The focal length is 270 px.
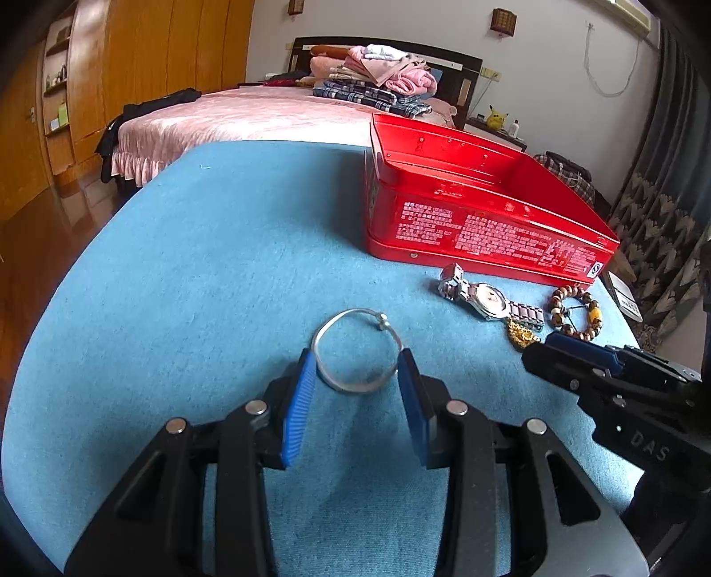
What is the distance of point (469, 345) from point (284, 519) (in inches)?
5.21

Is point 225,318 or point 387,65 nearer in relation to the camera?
point 225,318

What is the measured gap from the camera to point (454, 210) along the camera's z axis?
0.523ft

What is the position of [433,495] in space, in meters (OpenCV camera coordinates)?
(0.032, 0.087, 0.089)

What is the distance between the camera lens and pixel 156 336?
12.0 cm

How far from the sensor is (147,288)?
0.14 meters

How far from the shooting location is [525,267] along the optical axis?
0.622 feet

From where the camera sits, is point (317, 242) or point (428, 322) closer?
point (428, 322)

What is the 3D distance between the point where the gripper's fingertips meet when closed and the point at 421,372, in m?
0.03

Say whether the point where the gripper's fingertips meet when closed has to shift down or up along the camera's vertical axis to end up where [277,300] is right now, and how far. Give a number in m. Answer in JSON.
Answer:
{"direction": "up", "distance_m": 0.030}

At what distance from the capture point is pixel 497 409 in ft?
0.40

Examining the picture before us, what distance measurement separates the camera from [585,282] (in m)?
0.20

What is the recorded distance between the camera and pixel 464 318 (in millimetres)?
164

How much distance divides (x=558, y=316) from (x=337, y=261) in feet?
0.56

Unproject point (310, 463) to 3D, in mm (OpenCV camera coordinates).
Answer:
(-19, 70, 95)

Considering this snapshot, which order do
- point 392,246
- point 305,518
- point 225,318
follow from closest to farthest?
point 305,518
point 225,318
point 392,246

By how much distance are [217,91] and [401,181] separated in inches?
142.58

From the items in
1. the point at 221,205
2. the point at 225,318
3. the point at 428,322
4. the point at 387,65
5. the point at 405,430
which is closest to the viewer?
the point at 405,430

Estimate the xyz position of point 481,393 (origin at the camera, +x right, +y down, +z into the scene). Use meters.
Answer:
(0.066, 0.054, 0.128)

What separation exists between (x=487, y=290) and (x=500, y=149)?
0.28 m

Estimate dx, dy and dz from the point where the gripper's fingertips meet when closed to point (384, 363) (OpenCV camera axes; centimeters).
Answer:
(1.4, 0.2, 0.4)

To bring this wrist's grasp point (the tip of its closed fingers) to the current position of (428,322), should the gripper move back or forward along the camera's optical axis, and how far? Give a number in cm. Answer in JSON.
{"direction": "forward", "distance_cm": 2.7}

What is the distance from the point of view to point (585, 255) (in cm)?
17.7

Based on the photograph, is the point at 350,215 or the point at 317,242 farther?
the point at 350,215

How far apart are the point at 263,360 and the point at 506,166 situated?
1.329ft

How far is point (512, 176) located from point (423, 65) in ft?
3.88

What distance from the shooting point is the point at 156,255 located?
161 millimetres
